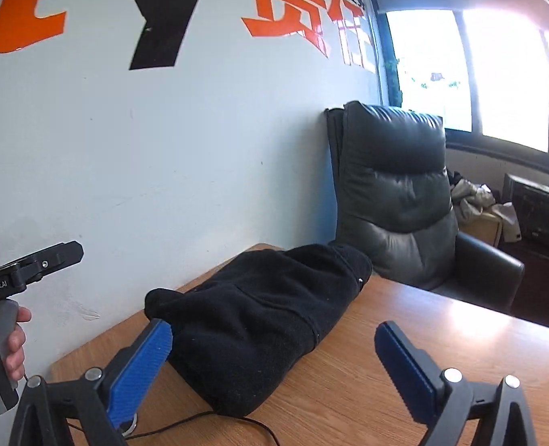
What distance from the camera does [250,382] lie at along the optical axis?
262 millimetres

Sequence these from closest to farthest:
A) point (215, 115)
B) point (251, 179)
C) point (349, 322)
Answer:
point (349, 322), point (215, 115), point (251, 179)

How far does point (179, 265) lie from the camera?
59.0cm

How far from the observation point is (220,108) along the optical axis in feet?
1.977

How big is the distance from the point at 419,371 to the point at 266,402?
29.5 cm

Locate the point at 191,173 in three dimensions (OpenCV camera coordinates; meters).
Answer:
(-0.202, -0.125, 0.579)

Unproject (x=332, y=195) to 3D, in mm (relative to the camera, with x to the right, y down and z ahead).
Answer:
(256, -126, 1075)

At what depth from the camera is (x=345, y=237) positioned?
35.52 inches

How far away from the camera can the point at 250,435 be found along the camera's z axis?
0.231 m

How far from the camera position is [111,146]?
1.378ft

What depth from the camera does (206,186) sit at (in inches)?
24.32

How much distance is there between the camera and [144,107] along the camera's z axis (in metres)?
0.454

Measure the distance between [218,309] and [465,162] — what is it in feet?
5.511

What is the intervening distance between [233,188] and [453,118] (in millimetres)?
1545

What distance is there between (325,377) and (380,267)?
0.626 m

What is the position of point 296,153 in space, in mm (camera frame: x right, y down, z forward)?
(78, -248, 855)

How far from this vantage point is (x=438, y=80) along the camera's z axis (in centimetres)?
120.0

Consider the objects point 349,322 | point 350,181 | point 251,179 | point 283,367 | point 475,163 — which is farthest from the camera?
point 475,163

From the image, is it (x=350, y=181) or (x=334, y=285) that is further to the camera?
(x=350, y=181)

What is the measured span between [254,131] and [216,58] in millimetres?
254

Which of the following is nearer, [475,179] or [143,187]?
[143,187]

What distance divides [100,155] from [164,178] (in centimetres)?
16.4

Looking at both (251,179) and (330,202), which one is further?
(330,202)
